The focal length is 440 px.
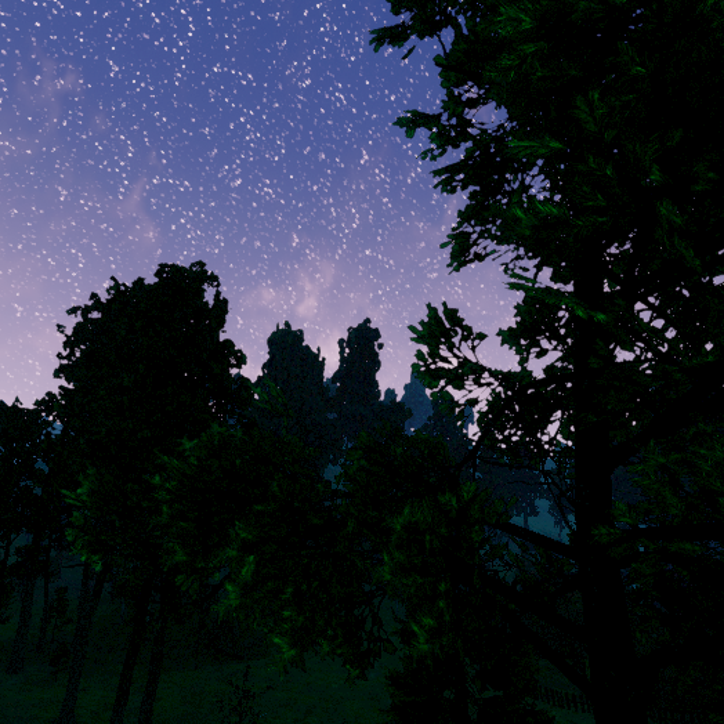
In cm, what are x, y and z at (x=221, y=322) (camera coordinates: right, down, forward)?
(-861, -230, 2661)

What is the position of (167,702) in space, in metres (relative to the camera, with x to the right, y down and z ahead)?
(-17.69, 31.04, 37.17)

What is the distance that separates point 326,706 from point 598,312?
4823 cm

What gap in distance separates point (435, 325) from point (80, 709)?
47914 mm

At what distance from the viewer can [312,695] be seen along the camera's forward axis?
4020 cm

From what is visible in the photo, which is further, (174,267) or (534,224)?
(174,267)

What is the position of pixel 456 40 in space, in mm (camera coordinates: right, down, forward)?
(1066, -3679, 5443)

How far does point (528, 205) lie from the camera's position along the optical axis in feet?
7.11

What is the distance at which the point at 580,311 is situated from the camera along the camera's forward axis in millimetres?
1694

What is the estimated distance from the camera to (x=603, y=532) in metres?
2.58

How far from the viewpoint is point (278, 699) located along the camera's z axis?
3872cm

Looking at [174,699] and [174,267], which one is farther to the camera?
[174,699]

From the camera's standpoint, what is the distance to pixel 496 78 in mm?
2059

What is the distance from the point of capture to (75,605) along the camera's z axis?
211ft

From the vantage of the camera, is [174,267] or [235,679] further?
[235,679]

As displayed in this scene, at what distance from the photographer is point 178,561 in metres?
3.30

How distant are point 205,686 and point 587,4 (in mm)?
53939

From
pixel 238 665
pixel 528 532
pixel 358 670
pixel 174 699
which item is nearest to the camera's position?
pixel 528 532

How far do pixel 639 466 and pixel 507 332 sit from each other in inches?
159

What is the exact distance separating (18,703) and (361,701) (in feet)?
95.5

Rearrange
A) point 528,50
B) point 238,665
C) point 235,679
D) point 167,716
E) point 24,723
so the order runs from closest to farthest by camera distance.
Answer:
point 528,50 → point 24,723 → point 167,716 → point 235,679 → point 238,665

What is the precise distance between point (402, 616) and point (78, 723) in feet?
167

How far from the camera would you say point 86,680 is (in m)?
41.3
